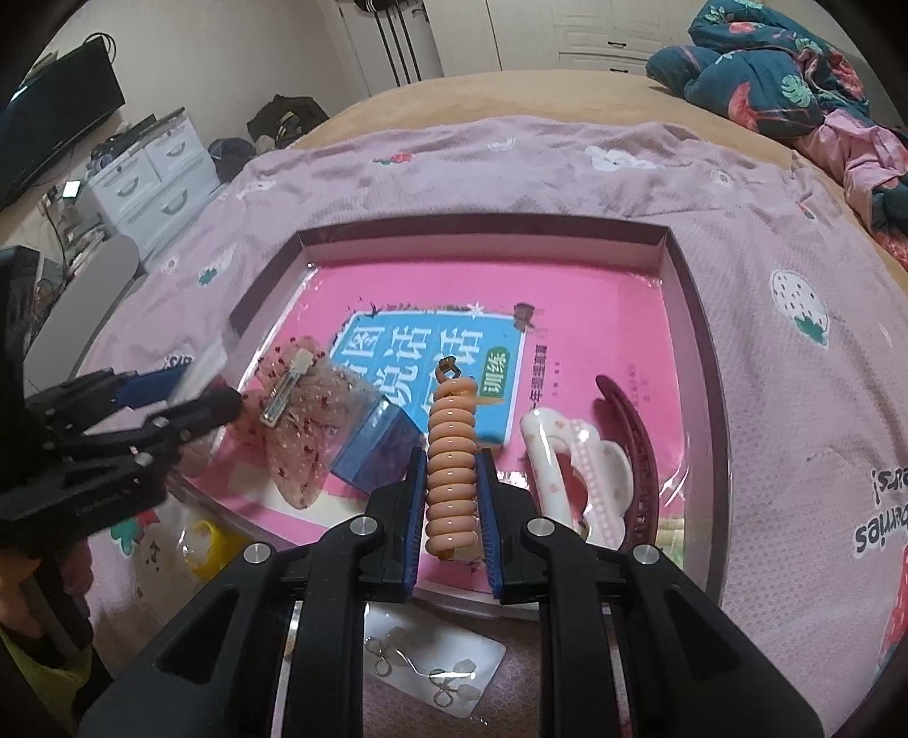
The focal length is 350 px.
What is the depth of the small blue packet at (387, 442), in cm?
15.9
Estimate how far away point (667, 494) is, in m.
0.135
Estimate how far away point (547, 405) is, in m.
0.174
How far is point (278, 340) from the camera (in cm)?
24.8
